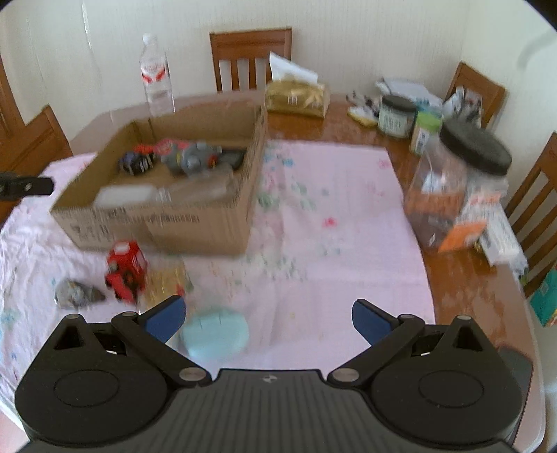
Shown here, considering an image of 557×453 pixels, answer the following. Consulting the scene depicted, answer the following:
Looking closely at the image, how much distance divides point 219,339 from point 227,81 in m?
1.269

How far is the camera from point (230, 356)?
21.2 cm

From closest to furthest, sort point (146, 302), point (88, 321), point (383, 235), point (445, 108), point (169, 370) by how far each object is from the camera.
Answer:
point (169, 370) < point (146, 302) < point (88, 321) < point (383, 235) < point (445, 108)

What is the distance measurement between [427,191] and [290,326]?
0.227 meters

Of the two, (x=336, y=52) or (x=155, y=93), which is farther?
(x=336, y=52)

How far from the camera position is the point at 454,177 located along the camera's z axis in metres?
0.217

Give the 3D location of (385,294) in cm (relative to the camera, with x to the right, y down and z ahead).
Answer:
(11.8, 5.7, 24.2)

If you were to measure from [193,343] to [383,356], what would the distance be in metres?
0.177

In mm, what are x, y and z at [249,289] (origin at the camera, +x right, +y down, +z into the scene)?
(-21, 50, 255)

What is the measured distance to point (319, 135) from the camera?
449 millimetres

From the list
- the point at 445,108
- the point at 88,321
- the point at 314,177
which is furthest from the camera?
the point at 445,108

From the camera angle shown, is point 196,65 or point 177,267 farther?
point 196,65

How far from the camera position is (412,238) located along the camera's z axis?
0.937 ft

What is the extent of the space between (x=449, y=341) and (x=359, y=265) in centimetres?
20.9

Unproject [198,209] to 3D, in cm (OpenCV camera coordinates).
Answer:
(-6.3, -2.6, 22.2)

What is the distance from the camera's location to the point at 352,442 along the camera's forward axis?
0.034 meters

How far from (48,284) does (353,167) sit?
48.5 cm

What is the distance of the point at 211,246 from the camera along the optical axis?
26.1cm

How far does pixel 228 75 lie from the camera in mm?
1088

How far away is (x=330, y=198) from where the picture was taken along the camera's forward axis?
0.334 m

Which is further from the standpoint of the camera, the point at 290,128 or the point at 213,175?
the point at 290,128

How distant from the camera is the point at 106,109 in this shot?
1.231m

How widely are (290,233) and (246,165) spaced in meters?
0.093
